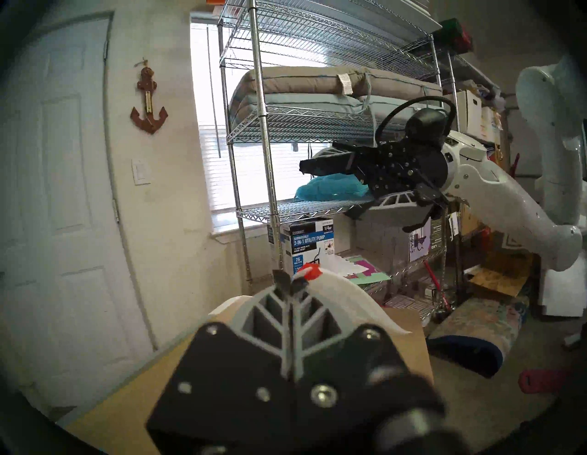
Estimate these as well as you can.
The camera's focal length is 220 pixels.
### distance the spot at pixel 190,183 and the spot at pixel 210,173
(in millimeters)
139 millimetres

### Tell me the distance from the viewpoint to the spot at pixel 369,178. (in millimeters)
269 millimetres

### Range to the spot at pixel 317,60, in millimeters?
1271 millimetres

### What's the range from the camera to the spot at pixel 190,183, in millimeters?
1068 millimetres

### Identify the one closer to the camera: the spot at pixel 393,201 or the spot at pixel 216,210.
the spot at pixel 393,201

